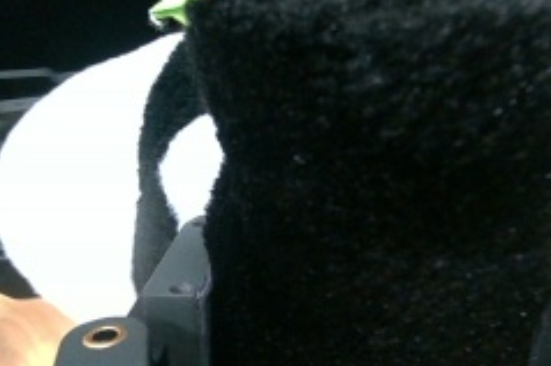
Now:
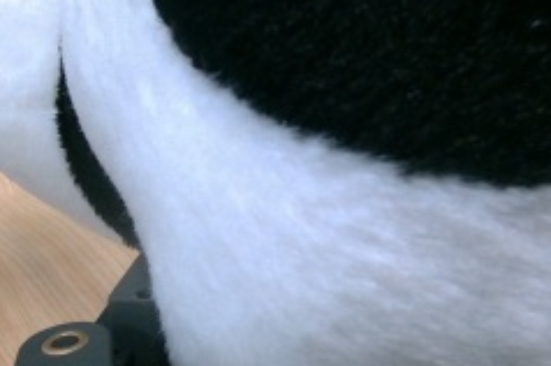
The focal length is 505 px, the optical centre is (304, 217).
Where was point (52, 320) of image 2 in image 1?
hidden
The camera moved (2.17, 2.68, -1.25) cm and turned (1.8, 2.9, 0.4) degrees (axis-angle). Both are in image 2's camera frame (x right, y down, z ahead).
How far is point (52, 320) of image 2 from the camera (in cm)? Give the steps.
Same point in image 1: hidden, so can't triangulate
Depth ≈ 30.7 cm
